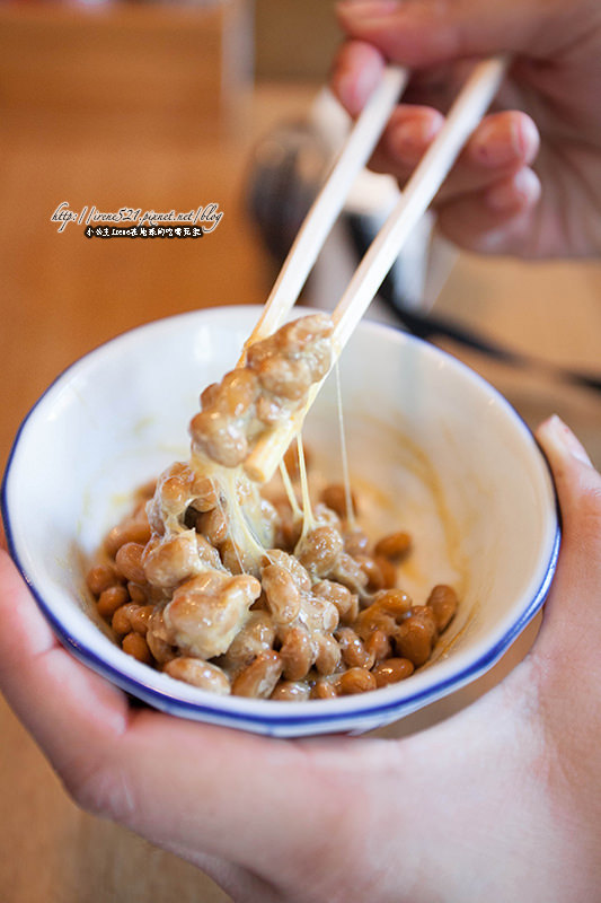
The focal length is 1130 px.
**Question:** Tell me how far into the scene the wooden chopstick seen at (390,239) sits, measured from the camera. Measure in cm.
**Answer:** 26.2 cm

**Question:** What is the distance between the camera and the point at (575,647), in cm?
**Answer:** 24.0 cm

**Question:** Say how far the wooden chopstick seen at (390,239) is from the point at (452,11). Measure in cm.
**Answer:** 11.3 cm

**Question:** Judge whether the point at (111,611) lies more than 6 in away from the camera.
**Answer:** Yes

